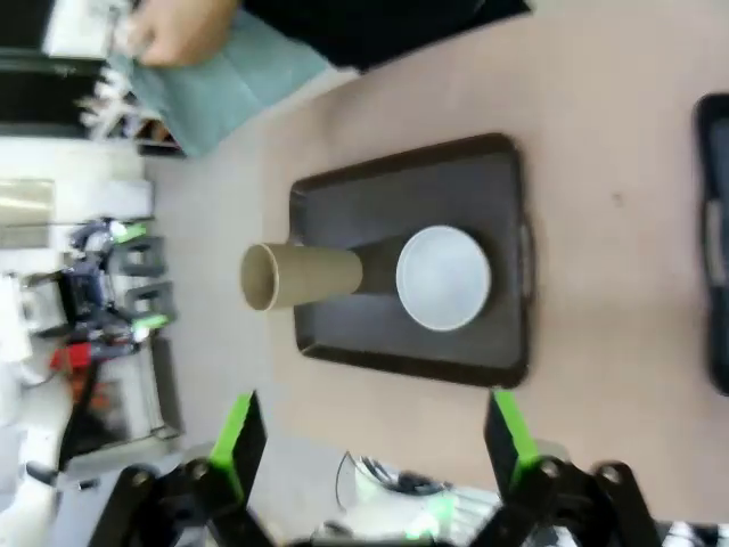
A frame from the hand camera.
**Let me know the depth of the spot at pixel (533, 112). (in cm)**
Roughly 41.9 cm.

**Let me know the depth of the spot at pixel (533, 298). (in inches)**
Roughly 17.2 in.

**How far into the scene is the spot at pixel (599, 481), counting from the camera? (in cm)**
Roughly 8.3 cm.

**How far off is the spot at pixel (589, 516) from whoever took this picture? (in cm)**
Roughly 8.2 cm.

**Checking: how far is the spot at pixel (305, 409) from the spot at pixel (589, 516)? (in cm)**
Roughly 67.9 cm.

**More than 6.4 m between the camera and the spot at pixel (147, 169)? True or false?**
False.

